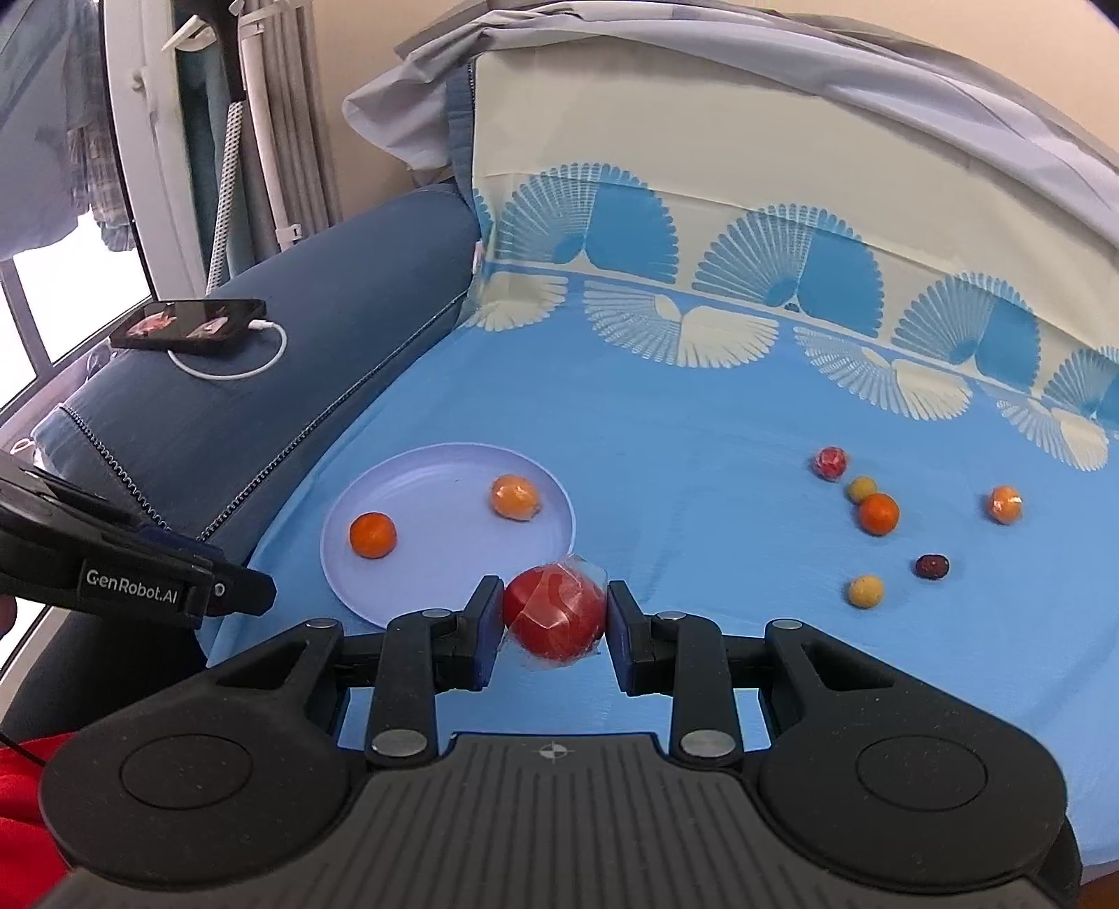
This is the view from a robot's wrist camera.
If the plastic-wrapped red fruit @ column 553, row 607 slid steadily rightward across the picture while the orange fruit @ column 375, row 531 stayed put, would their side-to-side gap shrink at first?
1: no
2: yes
1
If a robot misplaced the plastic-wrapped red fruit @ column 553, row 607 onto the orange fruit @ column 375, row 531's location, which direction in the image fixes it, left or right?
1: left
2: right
2
